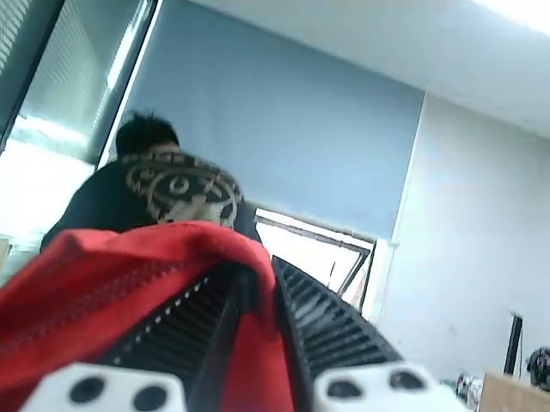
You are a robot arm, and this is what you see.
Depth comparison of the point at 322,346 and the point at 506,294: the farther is the point at 506,294.
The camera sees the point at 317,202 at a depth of 220 centimeters.
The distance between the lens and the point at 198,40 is 216 centimeters.
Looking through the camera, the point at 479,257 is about 235 centimeters away.
